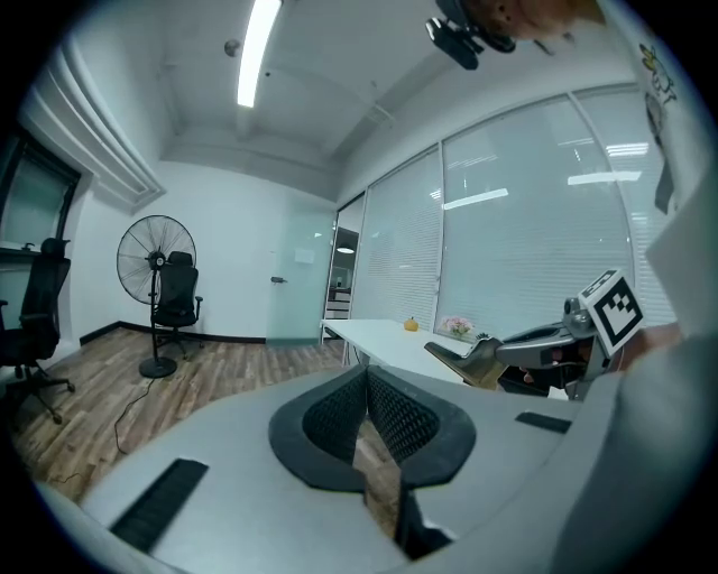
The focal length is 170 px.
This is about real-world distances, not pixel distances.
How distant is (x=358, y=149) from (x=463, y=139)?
2.138 m

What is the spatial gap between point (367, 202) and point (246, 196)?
1817 millimetres

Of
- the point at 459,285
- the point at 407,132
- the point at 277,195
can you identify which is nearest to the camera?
the point at 459,285

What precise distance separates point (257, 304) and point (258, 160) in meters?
2.296

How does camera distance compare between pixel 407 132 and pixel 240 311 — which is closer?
pixel 407 132

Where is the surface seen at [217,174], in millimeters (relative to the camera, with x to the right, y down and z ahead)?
(-2141, -1651, 1822)

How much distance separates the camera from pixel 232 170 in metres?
1.946

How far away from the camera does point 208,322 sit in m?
1.884

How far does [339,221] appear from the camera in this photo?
2.859 metres

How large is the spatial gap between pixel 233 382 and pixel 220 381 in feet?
0.438

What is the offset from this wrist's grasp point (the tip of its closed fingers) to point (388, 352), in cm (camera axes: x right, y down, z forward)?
(11.1, 22.9, 55.2)

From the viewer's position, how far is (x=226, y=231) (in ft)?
6.501

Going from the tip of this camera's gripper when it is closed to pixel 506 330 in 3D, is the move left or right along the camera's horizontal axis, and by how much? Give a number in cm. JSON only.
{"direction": "right", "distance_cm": 72.8}

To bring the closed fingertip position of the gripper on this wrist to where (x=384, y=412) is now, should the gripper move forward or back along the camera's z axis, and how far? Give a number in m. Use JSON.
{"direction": "back", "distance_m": 0.026}

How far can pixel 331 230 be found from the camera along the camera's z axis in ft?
9.258

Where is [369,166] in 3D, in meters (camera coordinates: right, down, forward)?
(0.137, -1.631, 2.069)

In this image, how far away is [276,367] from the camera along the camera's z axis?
1.742m

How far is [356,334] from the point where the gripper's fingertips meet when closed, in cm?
78.6

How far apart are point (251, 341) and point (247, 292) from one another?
0.735m

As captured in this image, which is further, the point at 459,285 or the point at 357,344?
the point at 459,285

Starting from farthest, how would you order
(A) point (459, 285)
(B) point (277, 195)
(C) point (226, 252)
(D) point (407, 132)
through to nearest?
(B) point (277, 195)
(C) point (226, 252)
(D) point (407, 132)
(A) point (459, 285)

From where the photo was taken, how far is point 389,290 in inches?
57.90

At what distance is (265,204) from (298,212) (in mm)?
539

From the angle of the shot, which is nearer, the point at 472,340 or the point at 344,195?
the point at 472,340

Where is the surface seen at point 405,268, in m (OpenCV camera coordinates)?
(0.375, -0.127, 1.356)

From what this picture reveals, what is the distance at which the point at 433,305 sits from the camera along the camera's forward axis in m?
1.079

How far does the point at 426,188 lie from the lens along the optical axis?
49.38 inches
